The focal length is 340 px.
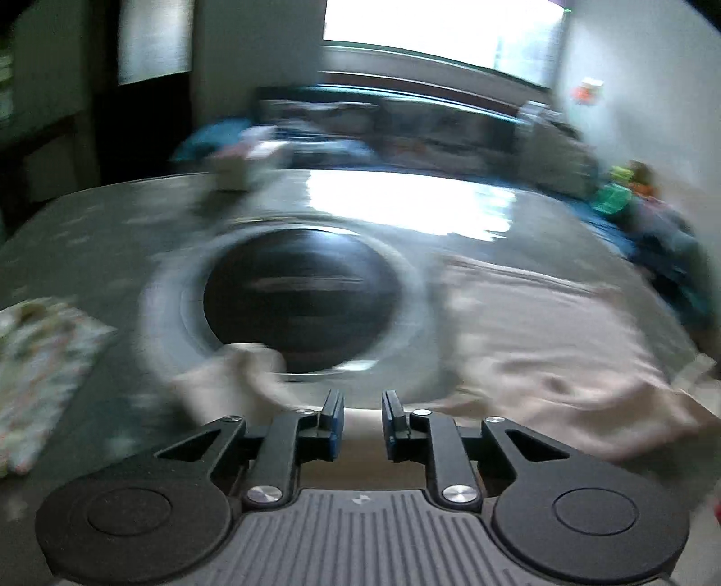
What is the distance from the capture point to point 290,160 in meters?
1.455

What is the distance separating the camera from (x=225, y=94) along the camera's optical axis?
5.067 feet

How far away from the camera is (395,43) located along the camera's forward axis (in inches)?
79.66

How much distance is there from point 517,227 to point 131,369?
58.8cm

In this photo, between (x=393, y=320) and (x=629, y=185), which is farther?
(x=629, y=185)

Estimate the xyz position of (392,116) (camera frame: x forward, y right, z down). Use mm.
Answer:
(1649, 172, -1137)

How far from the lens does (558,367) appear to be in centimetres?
29.0

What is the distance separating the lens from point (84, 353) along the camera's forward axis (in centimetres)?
23.6

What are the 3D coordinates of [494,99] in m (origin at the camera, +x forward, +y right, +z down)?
(2.015, 1.002, -1.662)

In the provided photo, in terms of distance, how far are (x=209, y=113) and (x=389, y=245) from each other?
6.239 ft

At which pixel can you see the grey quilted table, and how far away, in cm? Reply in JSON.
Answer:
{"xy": [90, 235], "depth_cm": 38.6}

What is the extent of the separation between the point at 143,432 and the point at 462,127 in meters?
2.091

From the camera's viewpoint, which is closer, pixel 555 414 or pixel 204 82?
pixel 555 414

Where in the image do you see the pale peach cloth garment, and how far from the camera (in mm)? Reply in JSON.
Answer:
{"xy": [554, 334], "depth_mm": 324}

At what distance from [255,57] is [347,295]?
1933 millimetres

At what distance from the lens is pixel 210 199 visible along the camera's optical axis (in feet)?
1.568

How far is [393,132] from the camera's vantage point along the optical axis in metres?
1.690

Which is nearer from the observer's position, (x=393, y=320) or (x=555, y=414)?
(x=555, y=414)

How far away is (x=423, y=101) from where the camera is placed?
1626mm
